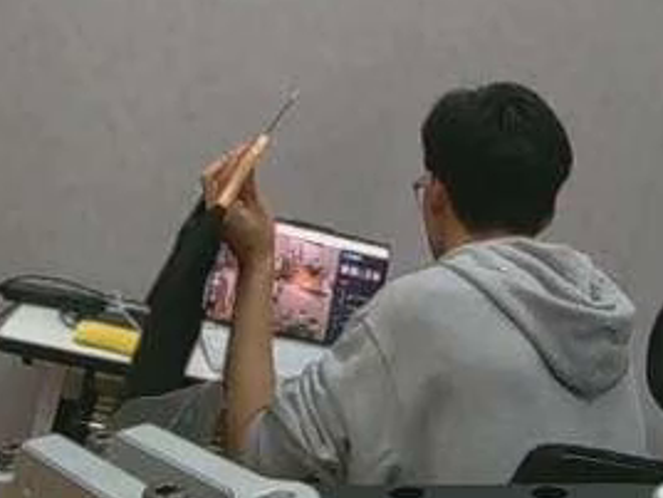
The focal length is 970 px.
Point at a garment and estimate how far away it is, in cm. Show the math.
Pixel: (486, 355)
Edge pixels: (288, 380), (628, 348)
Apparent size = √((628 − 288)² + (380 − 348)²) = 342 px
Actual size ≈ 39.0 cm
Distance from the camera = focal length × actual size / apparent size = 970 × 39.0 / 342 = 110.6 cm
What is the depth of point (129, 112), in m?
2.013
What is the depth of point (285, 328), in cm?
188.1
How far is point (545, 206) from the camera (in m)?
1.241
